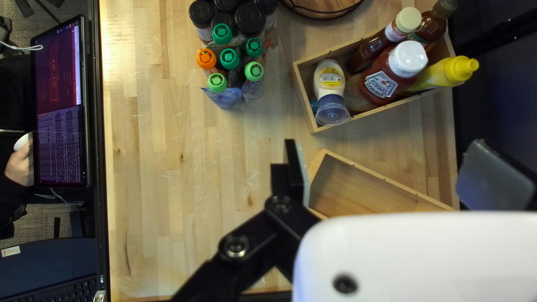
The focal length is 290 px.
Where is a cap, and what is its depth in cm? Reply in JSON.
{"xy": [222, 35], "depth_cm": 48.1}
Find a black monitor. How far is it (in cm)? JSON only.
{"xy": [58, 61], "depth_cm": 64.9}
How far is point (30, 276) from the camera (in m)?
0.81
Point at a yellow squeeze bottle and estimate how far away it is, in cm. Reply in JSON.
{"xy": [448, 72], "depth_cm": 46.9}
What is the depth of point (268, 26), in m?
0.61
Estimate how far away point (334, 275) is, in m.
0.07
